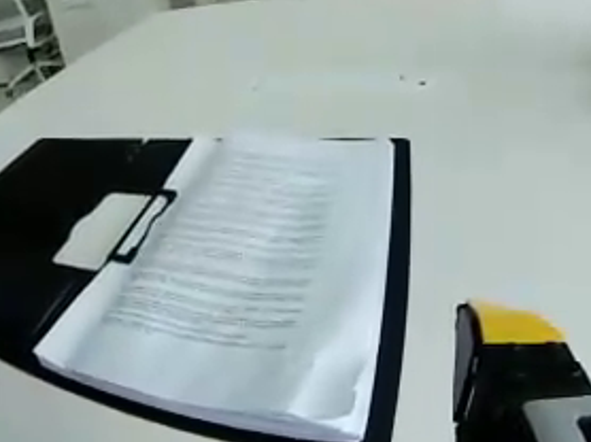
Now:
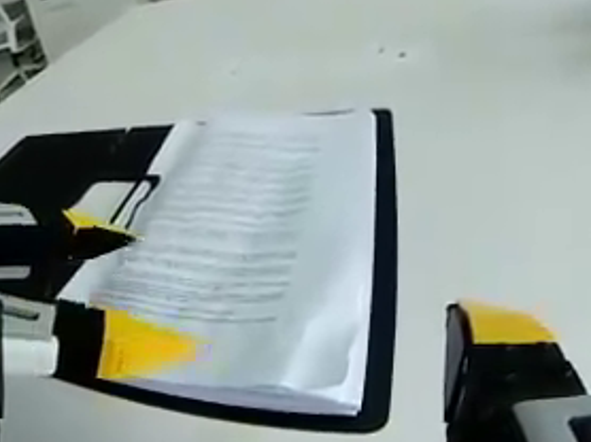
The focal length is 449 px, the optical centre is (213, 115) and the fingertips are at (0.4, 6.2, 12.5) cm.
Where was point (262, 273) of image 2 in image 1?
[275, 298]
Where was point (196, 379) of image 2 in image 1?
[205, 400]
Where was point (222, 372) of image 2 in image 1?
[231, 396]
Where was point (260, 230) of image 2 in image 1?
[275, 255]
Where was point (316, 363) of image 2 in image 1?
[324, 392]
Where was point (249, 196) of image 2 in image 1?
[265, 219]
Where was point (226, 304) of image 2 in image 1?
[238, 328]
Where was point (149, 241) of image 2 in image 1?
[163, 258]
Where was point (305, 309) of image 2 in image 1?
[315, 338]
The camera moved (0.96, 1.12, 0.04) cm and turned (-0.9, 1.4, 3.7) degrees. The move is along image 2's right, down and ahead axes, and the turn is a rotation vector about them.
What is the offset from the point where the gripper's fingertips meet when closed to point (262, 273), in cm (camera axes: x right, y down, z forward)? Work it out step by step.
Match in image 1: (275, 298)
Lens distortion: too large to triangulate
Estimated depth: about 27.6 cm
Right of the camera: about 3.2 cm
Down from the camera: about 10.2 cm
Offset = (right, down, depth) - fingertips = (3.2, 10.2, 27.6) - (0.4, 6.2, 12.5) = (2.8, 4.0, 15.1) cm
Would closing now pinch that exact spot? no
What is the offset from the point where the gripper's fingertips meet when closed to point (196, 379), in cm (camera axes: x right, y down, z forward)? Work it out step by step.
Match in image 1: (205, 400)
Lens distortion: too large to triangulate
Estimated depth: about 21.4 cm
Right of the camera: about -0.9 cm
Down from the camera: about 14.4 cm
Offset = (right, down, depth) - fingertips = (-0.9, 14.4, 21.4) - (0.4, 6.2, 12.5) = (-1.3, 8.2, 8.9) cm
Would closing now pinch that exact spot? no
